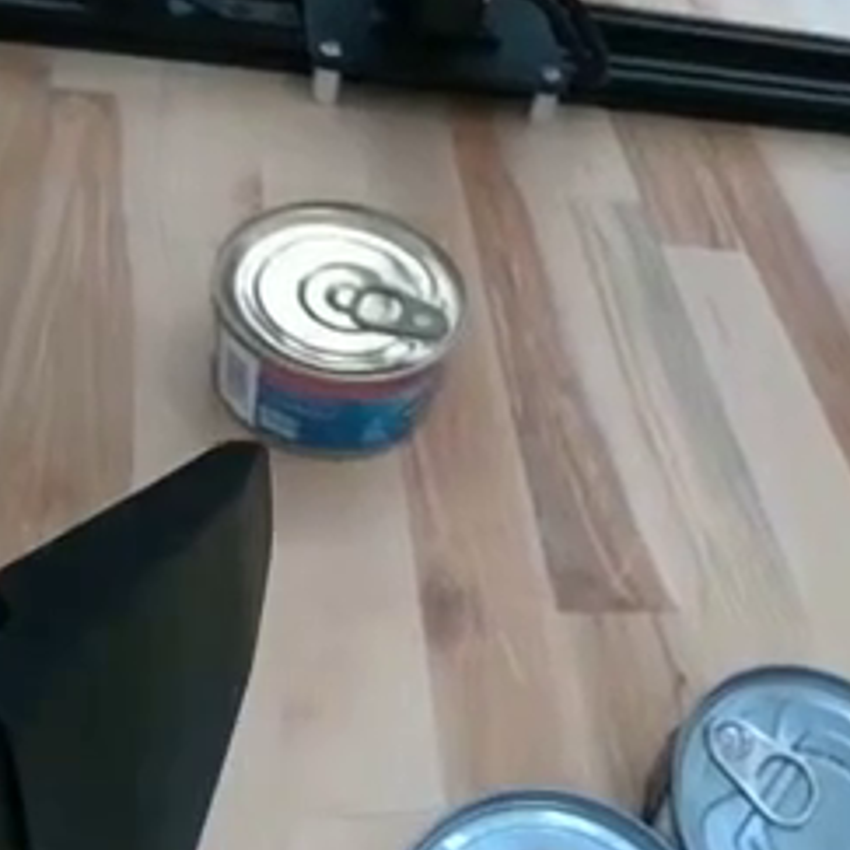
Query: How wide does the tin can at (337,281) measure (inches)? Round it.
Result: 3 in
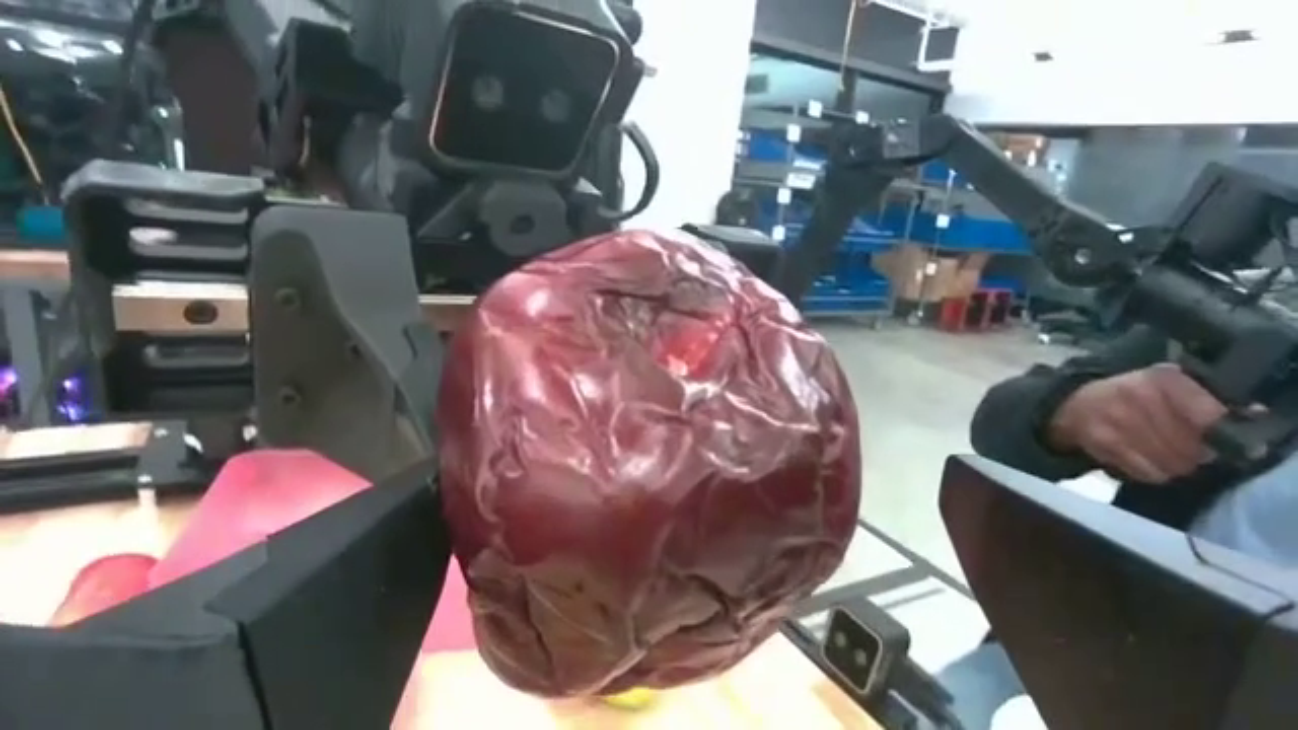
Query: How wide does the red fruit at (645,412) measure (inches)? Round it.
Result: 2 in
